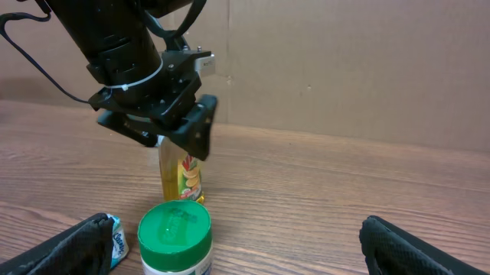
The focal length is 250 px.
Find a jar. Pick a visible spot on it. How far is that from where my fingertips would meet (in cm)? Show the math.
Where the fingertips would meet: pixel (242, 227), depth ≈ 9.5 cm
Jar: pixel (174, 229), depth ≈ 21.6 cm
Forward = object depth - fingertip depth = 21.6 - 9.5 = 12.1 cm
Right of the fingertips ≈ -6.0 cm
Down from the fingertips ≈ 4.7 cm
Straight-line distance = sqrt(forward^2 + right^2 + down^2) = sqrt(12.1^2 + (-6.0)^2 + 4.7^2) = 14.3 cm
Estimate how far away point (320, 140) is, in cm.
58.5
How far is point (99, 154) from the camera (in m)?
0.494
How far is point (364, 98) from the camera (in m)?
0.564
